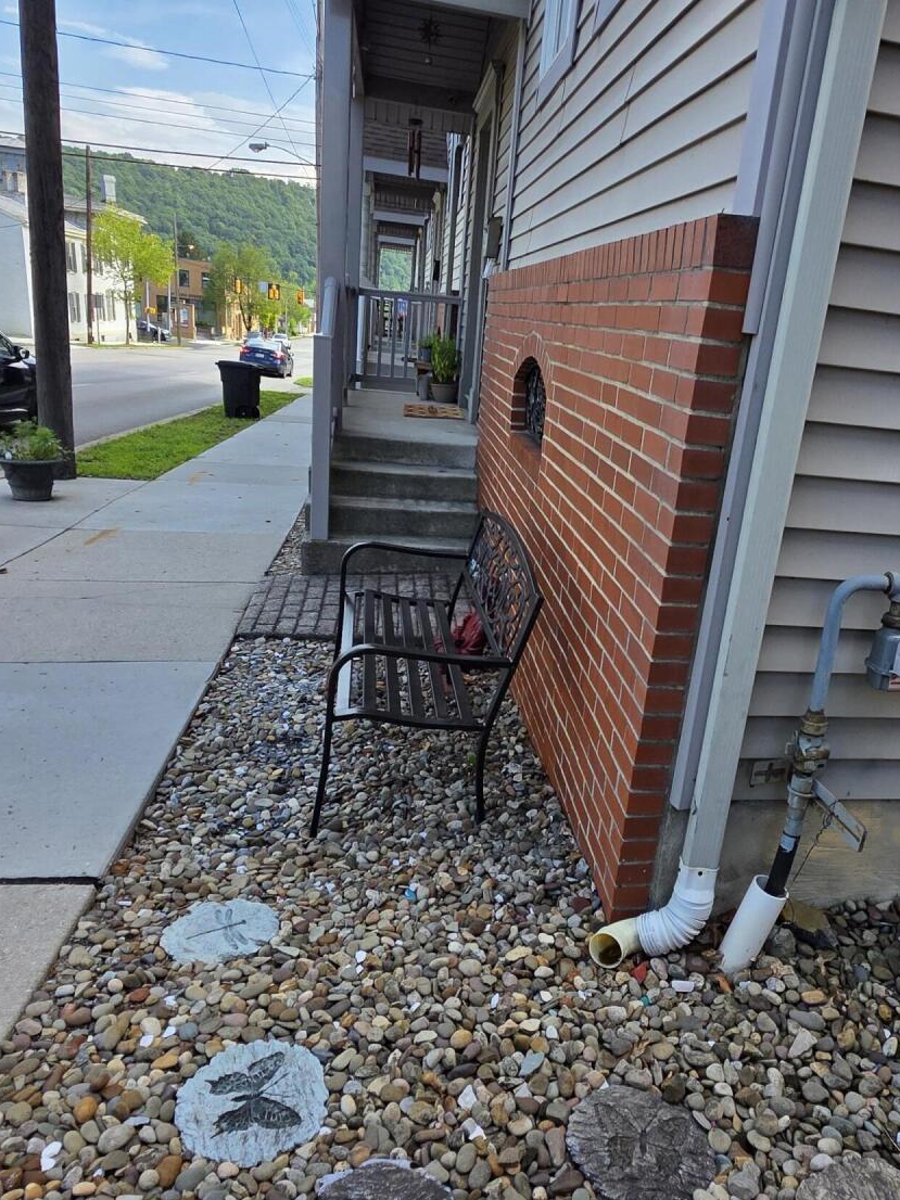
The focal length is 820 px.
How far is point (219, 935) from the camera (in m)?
1.89
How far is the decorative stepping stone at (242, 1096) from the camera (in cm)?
148.2
